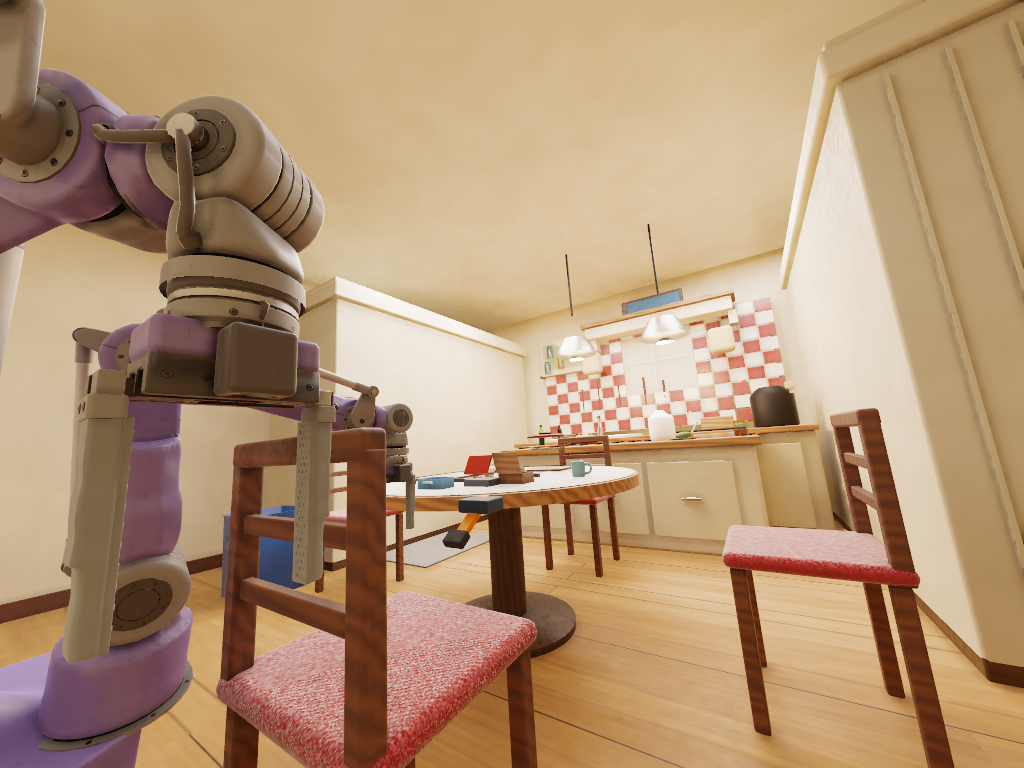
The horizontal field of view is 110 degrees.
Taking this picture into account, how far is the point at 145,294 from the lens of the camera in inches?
124.88

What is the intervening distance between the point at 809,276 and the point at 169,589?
12.609 feet

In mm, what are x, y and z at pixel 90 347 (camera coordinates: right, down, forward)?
(-617, -53, 531)

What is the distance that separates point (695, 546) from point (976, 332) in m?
2.06

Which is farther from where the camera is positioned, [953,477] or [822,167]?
[822,167]

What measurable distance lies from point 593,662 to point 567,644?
174 millimetres

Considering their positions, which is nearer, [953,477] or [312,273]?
[953,477]

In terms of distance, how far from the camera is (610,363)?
5285mm

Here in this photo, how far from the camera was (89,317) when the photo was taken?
2.88 metres

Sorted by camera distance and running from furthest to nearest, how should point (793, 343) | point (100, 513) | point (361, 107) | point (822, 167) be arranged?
point (793, 343)
point (361, 107)
point (822, 167)
point (100, 513)

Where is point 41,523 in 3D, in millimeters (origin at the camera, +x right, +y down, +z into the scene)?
(-3296, 977, 2543)

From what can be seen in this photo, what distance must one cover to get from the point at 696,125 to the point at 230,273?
10.798 feet

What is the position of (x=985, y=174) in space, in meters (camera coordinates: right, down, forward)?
(1.788, -0.791, 1.371)

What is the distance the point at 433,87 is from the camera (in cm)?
217.2

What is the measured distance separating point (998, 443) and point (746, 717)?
4.305 feet

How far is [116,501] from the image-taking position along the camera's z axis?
0.527ft

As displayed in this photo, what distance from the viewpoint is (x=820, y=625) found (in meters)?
1.68

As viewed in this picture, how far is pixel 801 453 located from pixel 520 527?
8.818 feet

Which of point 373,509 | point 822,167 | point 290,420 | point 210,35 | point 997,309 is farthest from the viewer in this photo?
point 290,420

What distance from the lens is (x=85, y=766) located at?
0.45m

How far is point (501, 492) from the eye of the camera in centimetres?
132.4

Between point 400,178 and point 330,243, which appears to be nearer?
point 400,178

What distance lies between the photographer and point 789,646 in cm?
153.5
